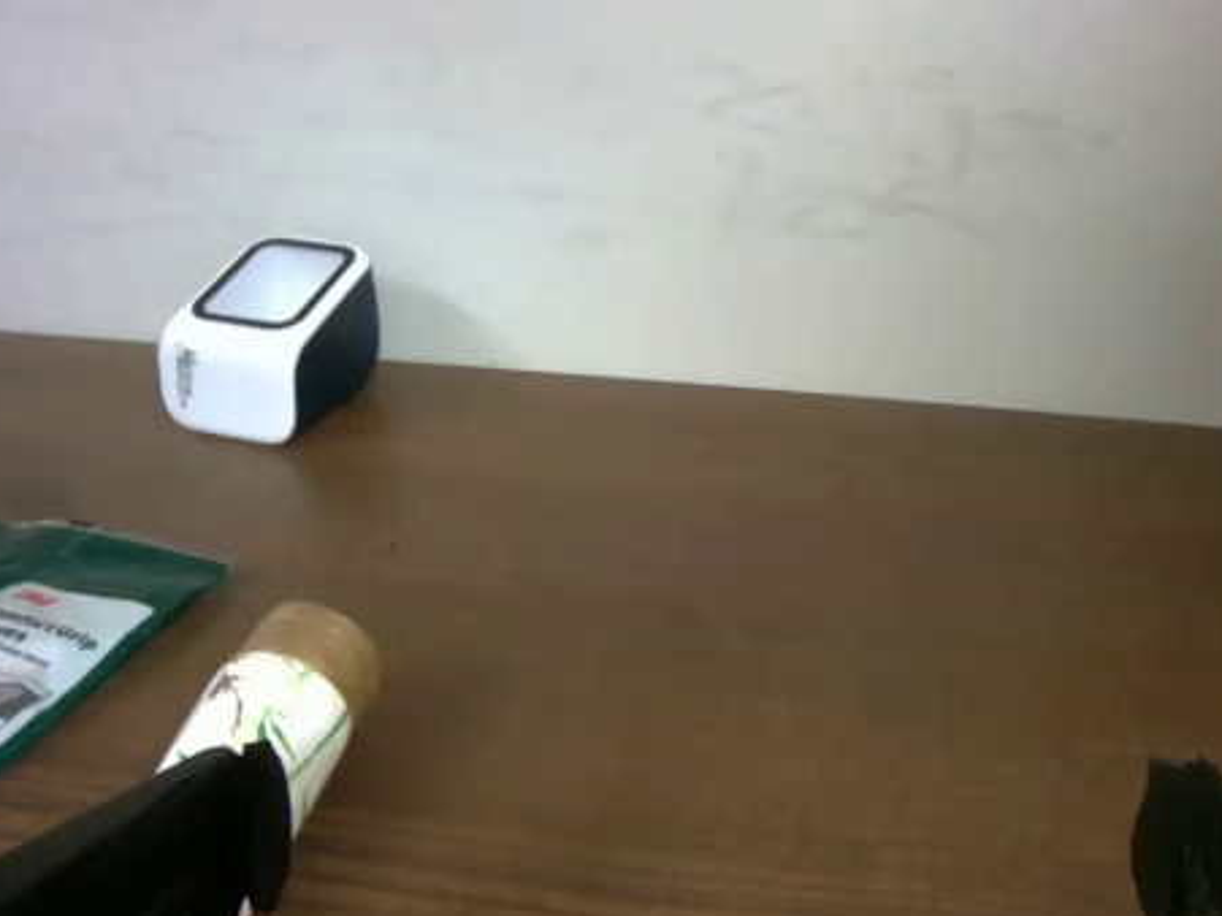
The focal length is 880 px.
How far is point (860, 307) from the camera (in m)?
0.599
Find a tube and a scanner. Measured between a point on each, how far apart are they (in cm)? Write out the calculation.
Tube: pixel (272, 711), depth ≈ 27.3 cm
Scanner: pixel (269, 337), depth ≈ 49.4 cm
Difference across the image ≈ 18.7 cm
Depth difference = 49.4 - 27.3 = 22.1 cm
Straight-line distance = √(difference across the image² + depth difference²) = √(18.7² + 22.1²) = 28.9 cm
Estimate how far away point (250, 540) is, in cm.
43.0
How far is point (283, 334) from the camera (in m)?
0.496
